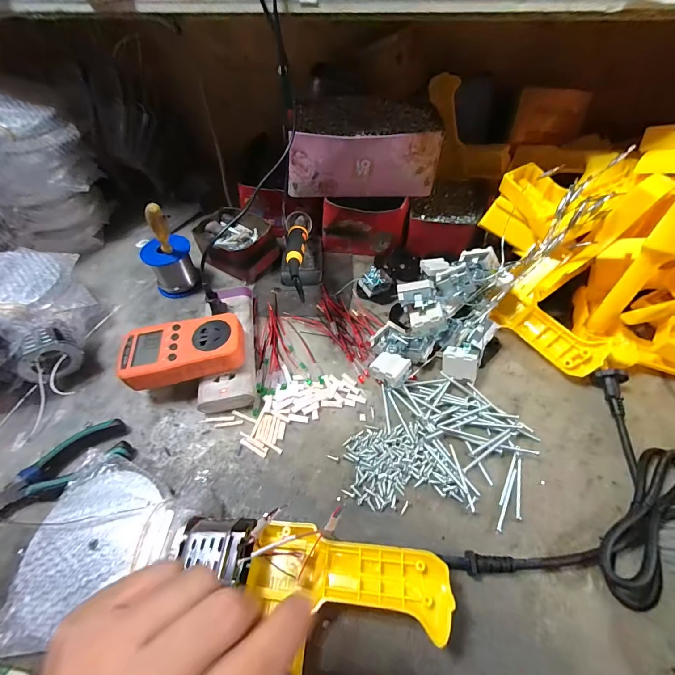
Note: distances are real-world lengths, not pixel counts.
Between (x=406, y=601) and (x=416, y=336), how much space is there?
0.776 ft

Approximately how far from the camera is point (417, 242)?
20.76 inches

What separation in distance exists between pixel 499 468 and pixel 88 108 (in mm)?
791

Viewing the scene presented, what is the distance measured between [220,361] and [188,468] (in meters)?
0.109

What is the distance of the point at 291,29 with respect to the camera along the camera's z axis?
21.33 inches

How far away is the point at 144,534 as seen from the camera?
0.280 m

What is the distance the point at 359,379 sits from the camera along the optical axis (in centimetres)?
40.0

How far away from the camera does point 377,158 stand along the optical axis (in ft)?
1.446

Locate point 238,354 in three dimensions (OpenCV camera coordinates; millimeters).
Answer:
(-106, 18, 363)

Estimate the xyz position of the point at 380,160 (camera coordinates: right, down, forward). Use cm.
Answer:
(5.5, -23.1, 44.3)

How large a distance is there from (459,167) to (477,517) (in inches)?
19.89

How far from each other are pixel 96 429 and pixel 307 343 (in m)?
0.244

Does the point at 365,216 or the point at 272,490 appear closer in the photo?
the point at 272,490

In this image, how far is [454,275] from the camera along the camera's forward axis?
38.6cm

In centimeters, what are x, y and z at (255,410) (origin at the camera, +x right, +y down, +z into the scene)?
(-9.1, 8.0, 37.5)

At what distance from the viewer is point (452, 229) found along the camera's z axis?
0.517 metres

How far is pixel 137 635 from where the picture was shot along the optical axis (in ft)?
0.406

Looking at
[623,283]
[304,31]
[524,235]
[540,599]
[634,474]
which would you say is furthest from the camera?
[304,31]

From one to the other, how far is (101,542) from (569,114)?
0.792 m

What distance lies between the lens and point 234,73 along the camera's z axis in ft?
1.990

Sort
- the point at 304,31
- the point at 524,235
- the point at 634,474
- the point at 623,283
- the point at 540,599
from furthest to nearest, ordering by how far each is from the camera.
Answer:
the point at 304,31
the point at 524,235
the point at 623,283
the point at 634,474
the point at 540,599

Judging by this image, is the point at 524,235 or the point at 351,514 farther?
the point at 524,235
